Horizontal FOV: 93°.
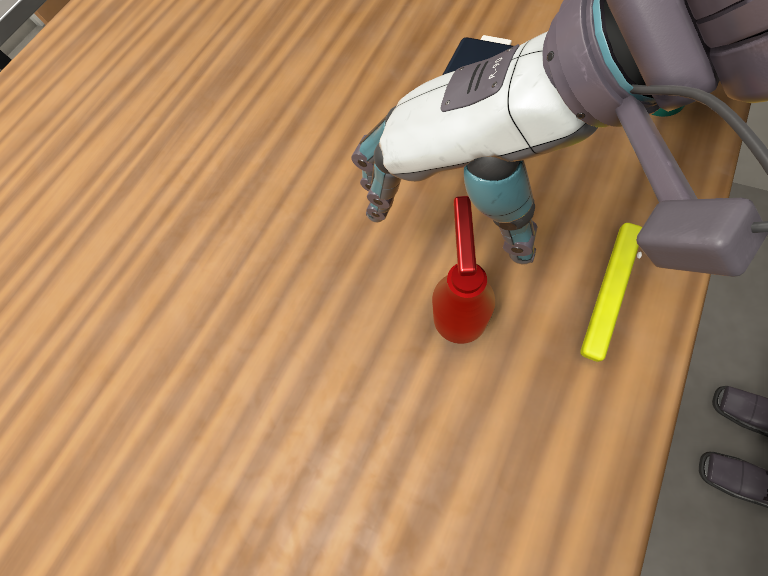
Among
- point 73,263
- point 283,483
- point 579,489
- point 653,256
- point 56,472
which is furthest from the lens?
point 73,263

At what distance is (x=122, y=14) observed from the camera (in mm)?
794

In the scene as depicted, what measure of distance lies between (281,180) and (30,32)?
10.428ft

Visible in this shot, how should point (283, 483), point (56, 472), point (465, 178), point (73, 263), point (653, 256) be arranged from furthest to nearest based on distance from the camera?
point (73, 263), point (56, 472), point (283, 483), point (465, 178), point (653, 256)

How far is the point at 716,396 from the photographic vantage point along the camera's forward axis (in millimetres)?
1099

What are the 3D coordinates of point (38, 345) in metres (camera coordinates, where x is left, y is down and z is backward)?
(0.503, 0.084, -0.532)

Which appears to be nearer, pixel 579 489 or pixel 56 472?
pixel 579 489

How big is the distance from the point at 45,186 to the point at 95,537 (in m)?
0.579

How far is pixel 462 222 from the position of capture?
33.6 centimetres

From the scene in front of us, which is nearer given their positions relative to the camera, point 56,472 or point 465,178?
point 465,178

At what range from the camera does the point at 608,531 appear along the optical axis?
1.181ft

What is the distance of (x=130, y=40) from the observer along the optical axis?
75.7cm

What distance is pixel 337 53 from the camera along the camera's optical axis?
25.69 inches

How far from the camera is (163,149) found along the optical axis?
633 millimetres

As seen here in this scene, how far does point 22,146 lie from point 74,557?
0.716 m

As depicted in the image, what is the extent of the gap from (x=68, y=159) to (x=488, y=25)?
77.9cm

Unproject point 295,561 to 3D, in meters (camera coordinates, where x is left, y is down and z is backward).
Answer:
(0.094, 0.292, -0.390)

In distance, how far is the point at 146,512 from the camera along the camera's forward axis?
1.409 feet

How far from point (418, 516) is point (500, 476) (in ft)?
0.318

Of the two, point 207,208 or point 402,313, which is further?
point 207,208

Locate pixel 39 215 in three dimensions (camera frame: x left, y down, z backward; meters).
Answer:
(0.586, -0.123, -0.622)

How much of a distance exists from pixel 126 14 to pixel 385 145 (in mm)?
931

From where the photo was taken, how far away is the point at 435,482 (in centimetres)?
39.7
